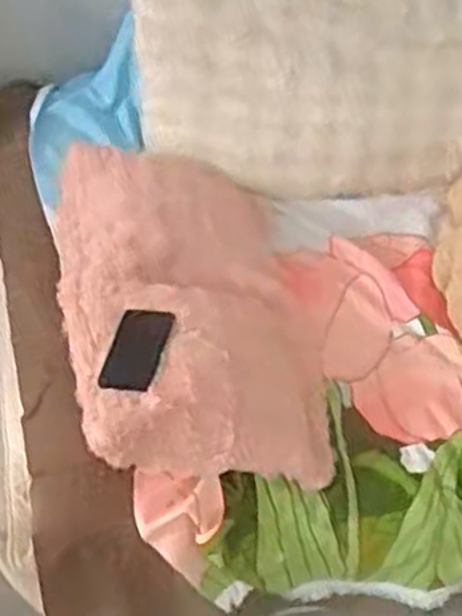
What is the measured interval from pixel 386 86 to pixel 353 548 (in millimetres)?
862

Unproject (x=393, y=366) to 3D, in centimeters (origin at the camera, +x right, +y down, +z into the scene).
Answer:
(28.8, 10.7, 157.8)

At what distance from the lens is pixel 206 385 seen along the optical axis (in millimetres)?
1305

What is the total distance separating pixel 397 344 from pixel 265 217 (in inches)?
14.29

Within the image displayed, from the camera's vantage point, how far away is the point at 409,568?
4.705ft

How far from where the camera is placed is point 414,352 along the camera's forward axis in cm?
160.2

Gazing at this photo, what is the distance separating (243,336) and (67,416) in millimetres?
315

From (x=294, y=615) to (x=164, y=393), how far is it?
0.599 m

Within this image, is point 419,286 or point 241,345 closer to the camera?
point 241,345

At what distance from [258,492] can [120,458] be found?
24.1 cm

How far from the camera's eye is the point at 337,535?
1412 millimetres

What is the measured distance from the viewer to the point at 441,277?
1.671m

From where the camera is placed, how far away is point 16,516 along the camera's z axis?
1283 millimetres

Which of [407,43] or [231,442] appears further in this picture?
[407,43]

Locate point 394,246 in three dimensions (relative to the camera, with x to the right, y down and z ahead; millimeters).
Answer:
(331, -122, 1822)

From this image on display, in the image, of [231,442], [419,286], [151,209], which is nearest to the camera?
[231,442]

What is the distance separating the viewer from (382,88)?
1712 millimetres

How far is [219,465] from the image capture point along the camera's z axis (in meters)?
1.323

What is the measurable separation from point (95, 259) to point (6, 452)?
0.384 m

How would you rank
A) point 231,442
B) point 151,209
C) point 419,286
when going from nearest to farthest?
point 231,442, point 151,209, point 419,286

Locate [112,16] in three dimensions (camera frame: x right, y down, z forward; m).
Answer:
(-0.252, -0.612, 1.890)

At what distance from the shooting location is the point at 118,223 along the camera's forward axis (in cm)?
156.2

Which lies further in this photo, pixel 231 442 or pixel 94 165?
pixel 94 165
